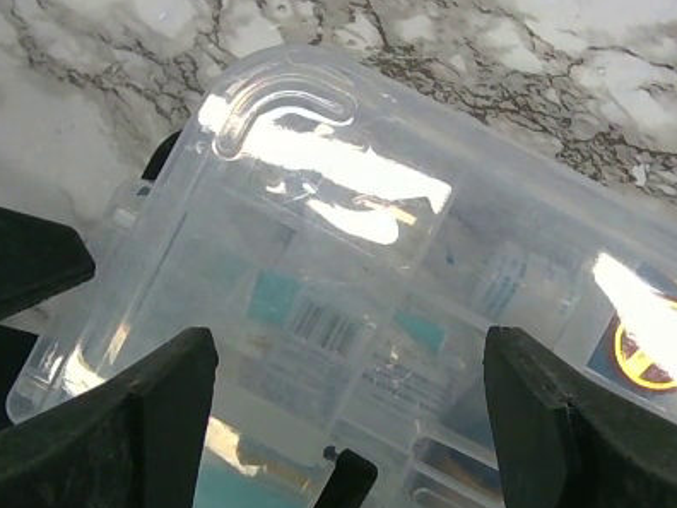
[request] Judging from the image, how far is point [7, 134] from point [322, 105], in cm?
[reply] Around 20.7 cm, point to point.
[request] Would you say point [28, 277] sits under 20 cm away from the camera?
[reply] yes
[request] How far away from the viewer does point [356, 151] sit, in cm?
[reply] About 15.3 cm from the camera.
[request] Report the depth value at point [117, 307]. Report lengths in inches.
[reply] 6.4 in.
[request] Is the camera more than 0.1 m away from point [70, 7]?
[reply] yes
